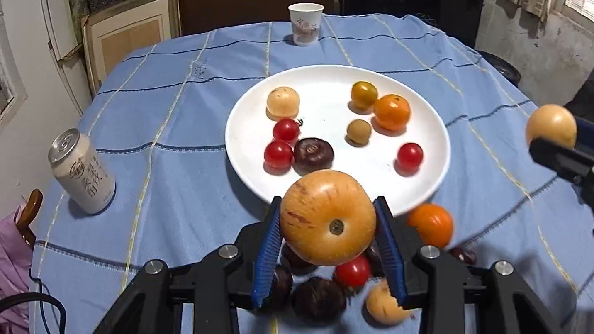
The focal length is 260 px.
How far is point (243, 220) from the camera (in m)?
0.228
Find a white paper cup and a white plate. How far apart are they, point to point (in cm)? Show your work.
White paper cup: at (305, 14), depth ≈ 46.3 cm
White plate: at (323, 87), depth ≈ 36.8 cm
Offset in the image plane ≈ 17.8 cm
Depth offset = 46.3 - 36.8 = 9.5 cm
Distance = sqrt(offset in the image plane^2 + depth offset^2) = sqrt(17.8^2 + 9.5^2) = 20.2 cm
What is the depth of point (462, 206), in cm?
24.7
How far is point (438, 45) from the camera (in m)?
0.543
